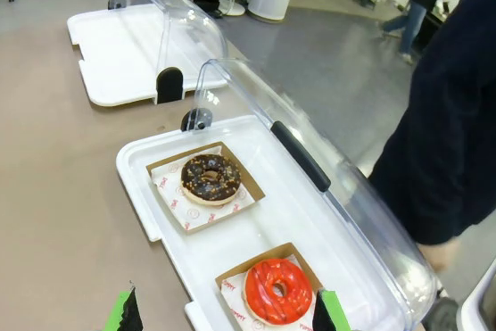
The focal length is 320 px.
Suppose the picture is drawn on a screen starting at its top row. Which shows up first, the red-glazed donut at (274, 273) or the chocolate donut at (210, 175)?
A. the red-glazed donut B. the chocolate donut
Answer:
B
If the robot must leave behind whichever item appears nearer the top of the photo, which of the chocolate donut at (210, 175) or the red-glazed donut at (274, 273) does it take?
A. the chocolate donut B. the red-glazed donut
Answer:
B
